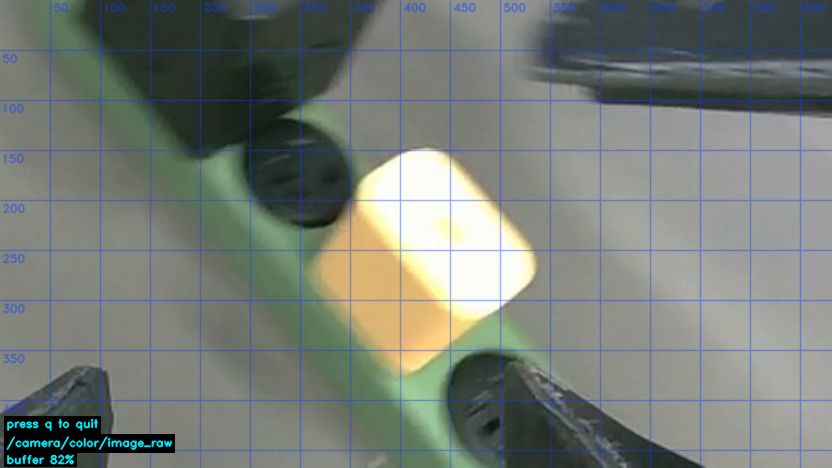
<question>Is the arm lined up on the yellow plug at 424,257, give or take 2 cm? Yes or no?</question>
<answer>No.</answer>
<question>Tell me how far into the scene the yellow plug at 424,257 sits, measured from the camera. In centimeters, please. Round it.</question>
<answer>21 cm.</answer>
